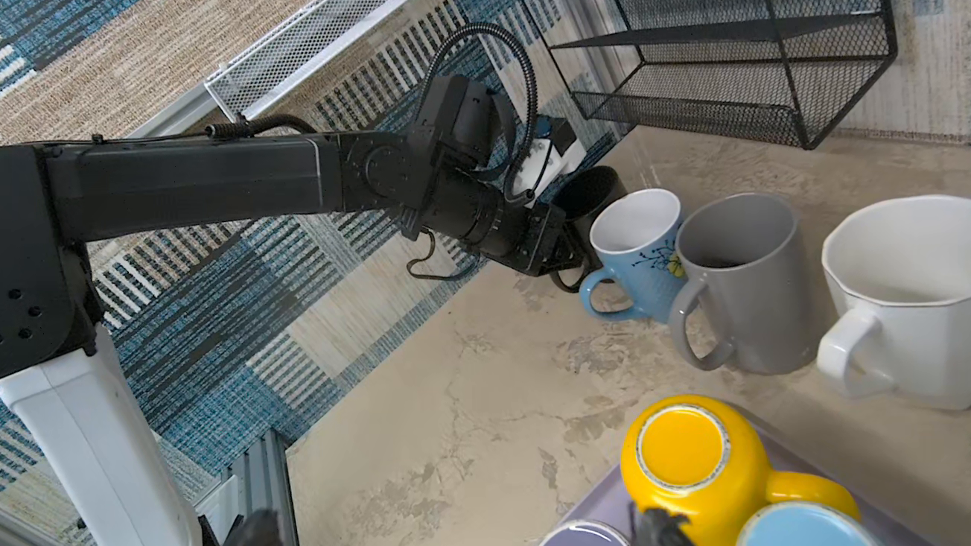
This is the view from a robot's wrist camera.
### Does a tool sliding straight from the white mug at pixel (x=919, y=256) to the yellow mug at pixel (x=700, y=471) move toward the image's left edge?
yes

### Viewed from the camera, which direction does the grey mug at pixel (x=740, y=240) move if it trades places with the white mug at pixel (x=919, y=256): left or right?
right

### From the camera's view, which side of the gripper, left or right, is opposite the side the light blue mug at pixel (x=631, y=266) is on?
left

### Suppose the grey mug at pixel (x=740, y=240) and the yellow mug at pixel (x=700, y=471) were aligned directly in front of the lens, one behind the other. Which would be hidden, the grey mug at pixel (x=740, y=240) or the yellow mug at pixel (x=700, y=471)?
the grey mug

